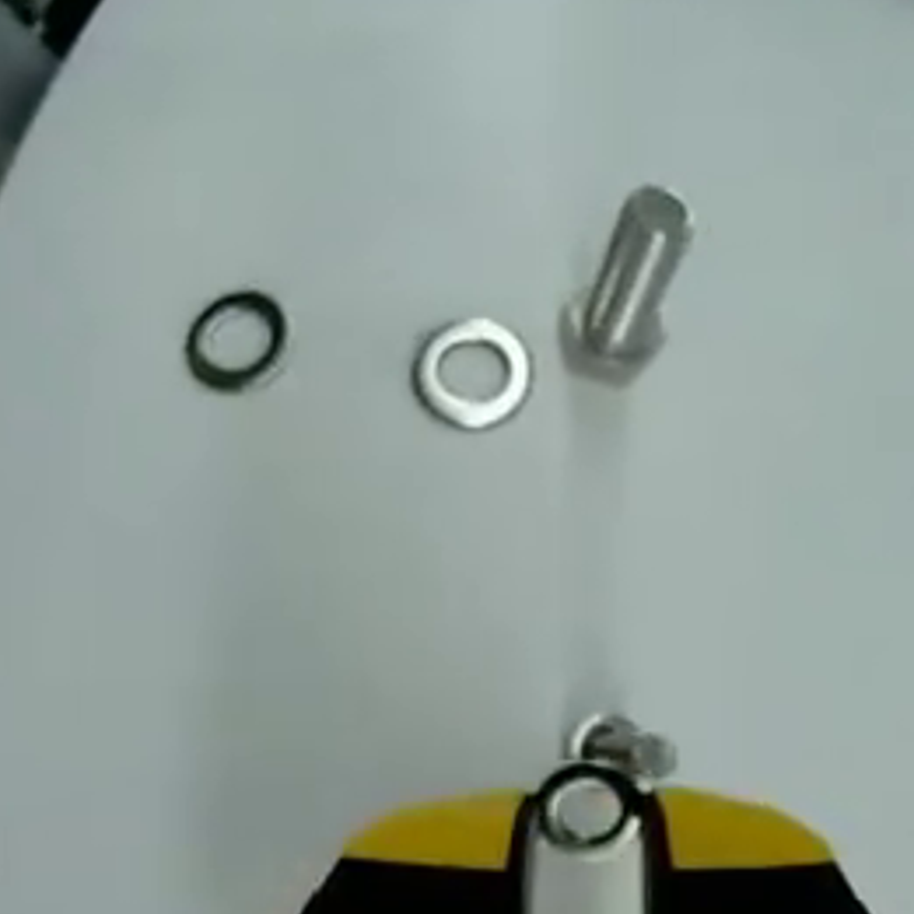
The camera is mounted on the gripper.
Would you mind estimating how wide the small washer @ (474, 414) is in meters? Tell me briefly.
A gripper closing on the small washer @ (474, 414) needs an opening of about 0.035 m.
